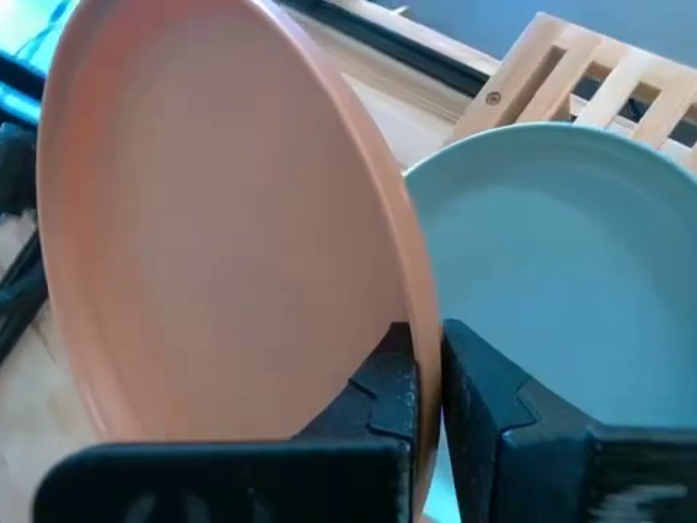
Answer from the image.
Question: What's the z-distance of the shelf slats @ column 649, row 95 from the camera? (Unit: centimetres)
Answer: 22.6 centimetres

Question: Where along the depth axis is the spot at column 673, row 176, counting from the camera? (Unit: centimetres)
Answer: 17.5 centimetres

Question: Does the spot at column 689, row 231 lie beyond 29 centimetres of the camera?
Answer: No

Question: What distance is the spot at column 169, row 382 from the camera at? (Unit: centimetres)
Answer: 18.3 centimetres

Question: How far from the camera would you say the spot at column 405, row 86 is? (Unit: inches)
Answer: 19.2 inches

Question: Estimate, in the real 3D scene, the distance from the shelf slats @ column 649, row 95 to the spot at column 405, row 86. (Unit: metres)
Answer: 0.294 metres

